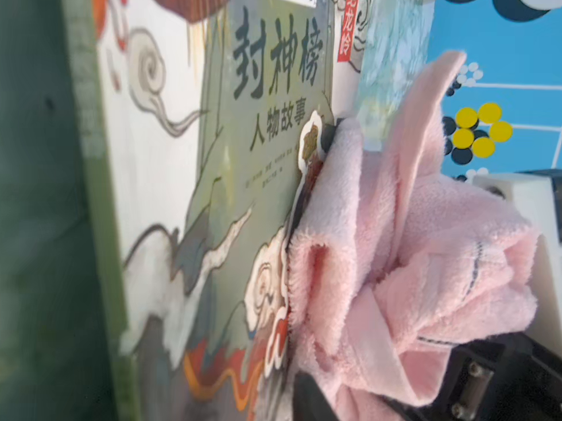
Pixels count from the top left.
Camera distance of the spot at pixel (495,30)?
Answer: I'd say 58.1 centimeters.
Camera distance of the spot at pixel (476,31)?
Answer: I'd say 58.7 centimeters.
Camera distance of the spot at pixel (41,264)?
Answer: I'd say 6.2 centimeters.
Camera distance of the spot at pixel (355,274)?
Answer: I'd say 14.9 centimeters.
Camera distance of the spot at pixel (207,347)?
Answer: I'd say 9.2 centimeters.
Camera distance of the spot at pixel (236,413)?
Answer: I'd say 12.0 centimeters.
